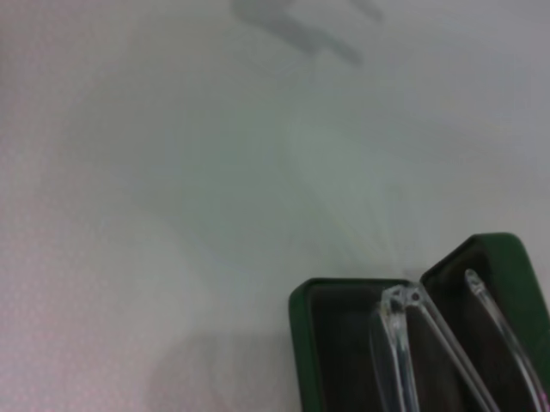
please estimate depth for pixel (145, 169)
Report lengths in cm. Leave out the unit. 23.7
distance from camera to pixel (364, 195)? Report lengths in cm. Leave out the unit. 28.5
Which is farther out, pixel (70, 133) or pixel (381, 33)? pixel (381, 33)
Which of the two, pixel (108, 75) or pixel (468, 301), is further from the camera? pixel (108, 75)
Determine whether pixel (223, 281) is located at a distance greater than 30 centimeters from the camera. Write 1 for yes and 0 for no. 0
